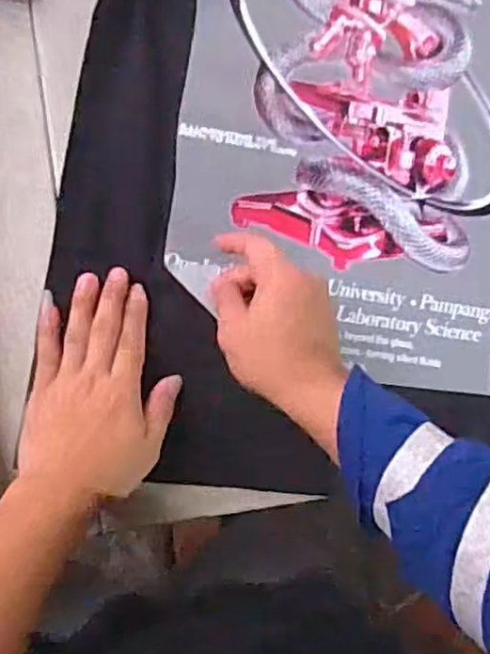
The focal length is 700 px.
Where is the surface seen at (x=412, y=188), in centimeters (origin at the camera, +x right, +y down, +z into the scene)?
(14.0, -11.6, 58.6)

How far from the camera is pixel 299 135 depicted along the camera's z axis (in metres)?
0.57

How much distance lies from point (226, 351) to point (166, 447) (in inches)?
3.96

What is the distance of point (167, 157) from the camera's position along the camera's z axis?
0.56 m

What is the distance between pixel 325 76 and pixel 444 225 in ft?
0.52

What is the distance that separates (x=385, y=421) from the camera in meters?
0.41

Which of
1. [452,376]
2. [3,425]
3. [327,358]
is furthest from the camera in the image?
[452,376]

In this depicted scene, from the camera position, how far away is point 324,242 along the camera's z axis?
572mm

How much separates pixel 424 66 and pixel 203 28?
18.8 centimetres

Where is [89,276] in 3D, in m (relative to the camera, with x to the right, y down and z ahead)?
(-0.121, -0.039, 0.545)

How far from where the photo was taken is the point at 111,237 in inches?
21.61

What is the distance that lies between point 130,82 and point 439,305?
306 millimetres

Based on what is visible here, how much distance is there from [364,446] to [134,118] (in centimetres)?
31.6

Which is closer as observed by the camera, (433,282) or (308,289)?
(308,289)

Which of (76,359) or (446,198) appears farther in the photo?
(446,198)

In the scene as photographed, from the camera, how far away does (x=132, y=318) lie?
533mm

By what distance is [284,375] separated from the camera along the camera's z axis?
0.46 metres

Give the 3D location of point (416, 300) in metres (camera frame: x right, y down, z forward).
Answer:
(0.142, -0.022, 0.576)

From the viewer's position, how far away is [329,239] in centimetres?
57.2

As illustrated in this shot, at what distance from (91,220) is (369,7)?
0.29 metres

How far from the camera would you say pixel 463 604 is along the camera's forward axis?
0.35m

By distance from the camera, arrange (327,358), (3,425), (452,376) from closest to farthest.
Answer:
(327,358) → (3,425) → (452,376)

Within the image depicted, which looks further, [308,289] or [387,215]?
[387,215]
